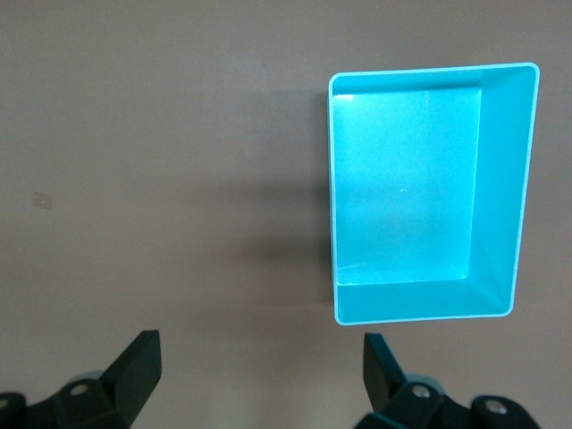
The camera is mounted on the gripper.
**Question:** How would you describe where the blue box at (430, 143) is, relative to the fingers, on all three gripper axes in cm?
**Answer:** right 22.4, up 12.6, forward 35.9

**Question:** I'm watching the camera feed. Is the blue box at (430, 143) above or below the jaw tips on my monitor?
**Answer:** above

